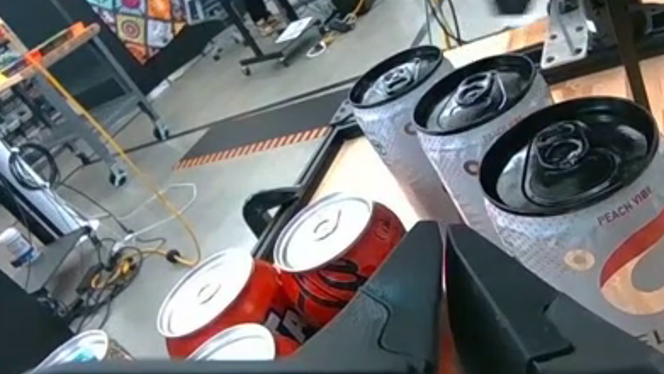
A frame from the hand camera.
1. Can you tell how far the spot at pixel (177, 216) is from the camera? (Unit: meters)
3.124 m.
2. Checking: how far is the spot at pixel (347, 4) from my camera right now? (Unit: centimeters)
435.9 cm.
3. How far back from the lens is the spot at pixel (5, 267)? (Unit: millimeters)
3446 mm.
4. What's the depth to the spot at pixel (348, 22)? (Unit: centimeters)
429.9 cm.
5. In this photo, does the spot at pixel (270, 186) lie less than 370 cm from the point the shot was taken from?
Yes.
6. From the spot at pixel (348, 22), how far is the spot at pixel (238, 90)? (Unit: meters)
1.021 m.
